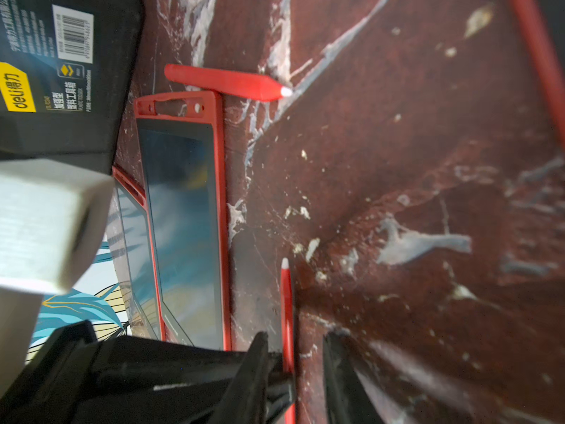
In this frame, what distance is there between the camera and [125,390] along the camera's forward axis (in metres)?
0.100

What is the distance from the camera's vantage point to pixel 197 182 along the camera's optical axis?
154 mm

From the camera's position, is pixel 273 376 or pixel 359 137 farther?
pixel 273 376

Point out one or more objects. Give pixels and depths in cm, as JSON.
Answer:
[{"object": "red-framed writing tablet", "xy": [179, 219], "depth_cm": 18.9}]

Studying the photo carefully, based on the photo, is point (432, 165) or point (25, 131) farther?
point (25, 131)

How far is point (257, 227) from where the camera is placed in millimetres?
122

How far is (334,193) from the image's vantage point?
8.4cm

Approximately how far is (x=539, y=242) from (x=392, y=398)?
2.62 inches

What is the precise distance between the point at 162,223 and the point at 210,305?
0.299 feet

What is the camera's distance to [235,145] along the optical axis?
123 millimetres

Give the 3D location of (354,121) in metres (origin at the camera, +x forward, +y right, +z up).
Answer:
(0.073, 0.023, 0.027)

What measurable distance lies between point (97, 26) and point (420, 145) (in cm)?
21.6

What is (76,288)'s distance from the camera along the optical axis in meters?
0.555

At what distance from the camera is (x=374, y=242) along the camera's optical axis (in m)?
0.076

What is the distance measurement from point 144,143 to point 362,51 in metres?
0.209

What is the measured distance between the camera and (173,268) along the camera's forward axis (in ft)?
0.732

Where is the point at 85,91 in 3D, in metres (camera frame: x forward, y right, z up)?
(0.211, -0.168, 0.096)
